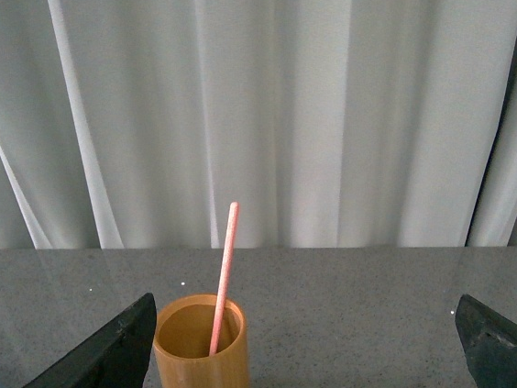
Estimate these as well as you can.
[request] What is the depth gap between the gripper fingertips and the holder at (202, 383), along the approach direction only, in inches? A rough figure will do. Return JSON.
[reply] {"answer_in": 4}
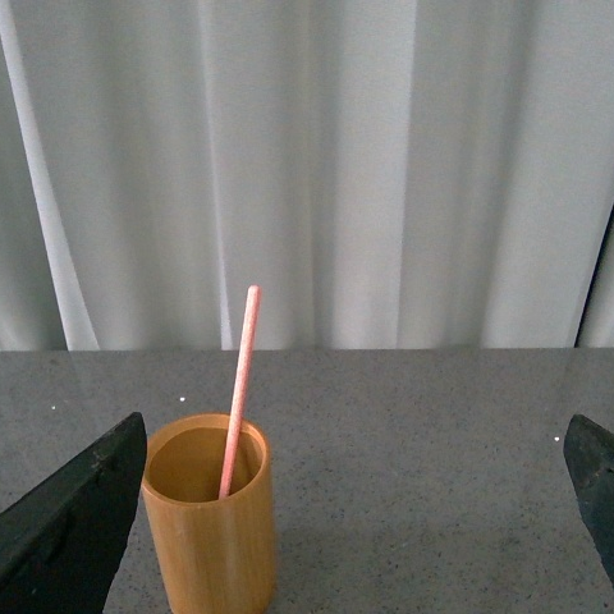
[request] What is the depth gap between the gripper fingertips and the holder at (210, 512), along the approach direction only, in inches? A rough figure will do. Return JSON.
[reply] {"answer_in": 5}
